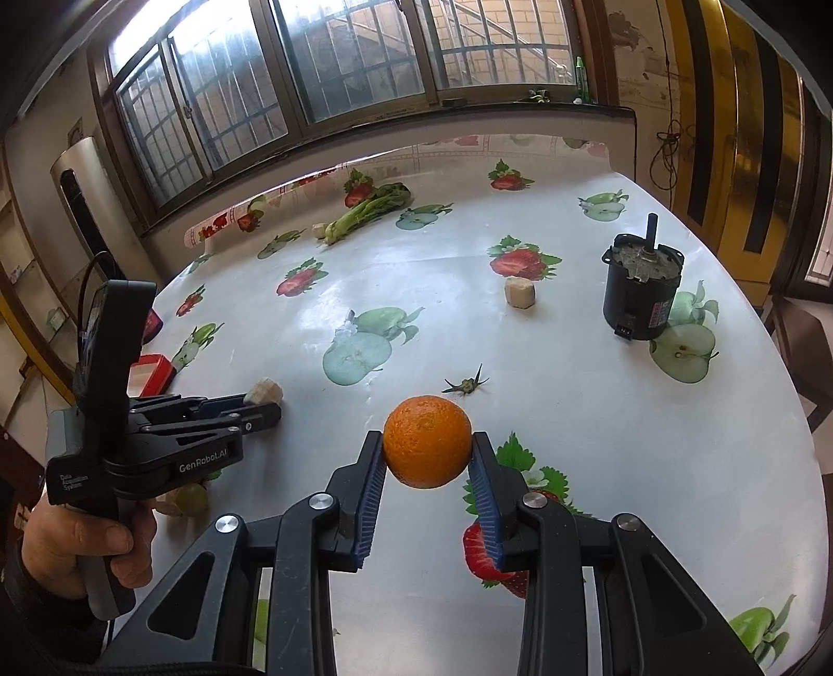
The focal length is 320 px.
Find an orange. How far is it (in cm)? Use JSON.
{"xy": [427, 441], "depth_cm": 10.2}
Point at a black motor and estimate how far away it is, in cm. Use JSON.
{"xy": [643, 290], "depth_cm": 17.9}
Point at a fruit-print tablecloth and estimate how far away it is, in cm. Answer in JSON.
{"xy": [520, 375], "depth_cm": 21.4}
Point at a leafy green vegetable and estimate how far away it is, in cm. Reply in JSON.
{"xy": [367, 210], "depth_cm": 44.9}
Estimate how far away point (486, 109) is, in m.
0.893
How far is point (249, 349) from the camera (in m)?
0.303
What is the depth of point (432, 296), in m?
0.294
